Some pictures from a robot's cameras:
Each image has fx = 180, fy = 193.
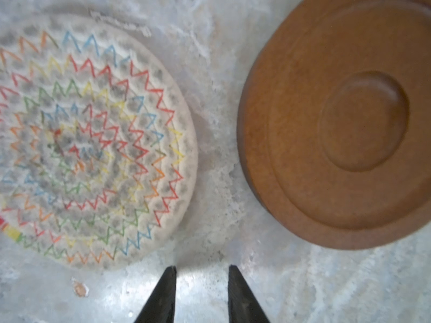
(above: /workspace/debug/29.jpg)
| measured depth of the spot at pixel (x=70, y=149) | 3.0 inches. |
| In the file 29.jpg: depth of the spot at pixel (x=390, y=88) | 3.5 inches. |
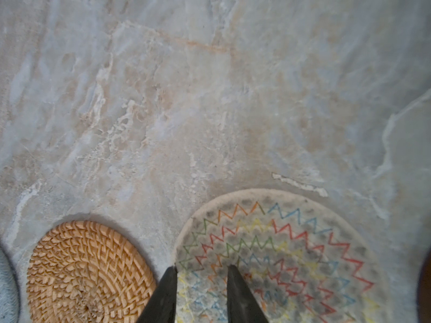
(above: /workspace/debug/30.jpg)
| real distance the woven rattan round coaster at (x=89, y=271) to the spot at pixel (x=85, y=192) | 1.9 inches. |
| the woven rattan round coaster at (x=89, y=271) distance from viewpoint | 4.3 inches. |
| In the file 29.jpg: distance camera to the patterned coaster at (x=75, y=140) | 2.9 inches. |
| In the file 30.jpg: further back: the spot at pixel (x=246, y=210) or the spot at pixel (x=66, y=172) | The spot at pixel (x=66, y=172). |
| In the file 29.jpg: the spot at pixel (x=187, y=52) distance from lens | 3.3 inches. |
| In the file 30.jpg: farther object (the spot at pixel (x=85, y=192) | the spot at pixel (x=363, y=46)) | The spot at pixel (x=85, y=192). |
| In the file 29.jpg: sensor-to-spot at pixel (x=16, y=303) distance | 3.4 inches. |
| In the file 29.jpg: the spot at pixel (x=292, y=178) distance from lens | 3.4 inches. |
